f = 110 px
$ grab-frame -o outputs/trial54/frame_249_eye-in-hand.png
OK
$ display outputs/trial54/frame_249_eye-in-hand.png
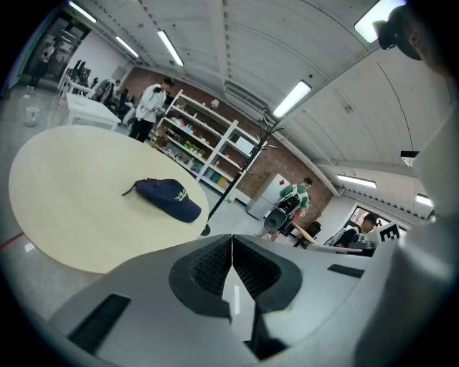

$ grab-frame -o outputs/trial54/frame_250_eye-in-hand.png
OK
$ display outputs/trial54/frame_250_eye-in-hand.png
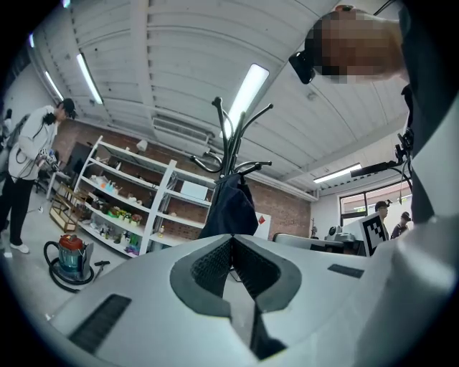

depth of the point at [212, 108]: 1.67 m.
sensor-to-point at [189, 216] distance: 2.20 m.
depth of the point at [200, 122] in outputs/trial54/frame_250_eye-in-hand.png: 1.79 m.
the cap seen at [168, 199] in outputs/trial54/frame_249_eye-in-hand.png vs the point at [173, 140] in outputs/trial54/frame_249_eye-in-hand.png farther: The point at [173, 140] in outputs/trial54/frame_249_eye-in-hand.png.
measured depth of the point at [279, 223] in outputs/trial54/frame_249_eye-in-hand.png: 1.78 m.
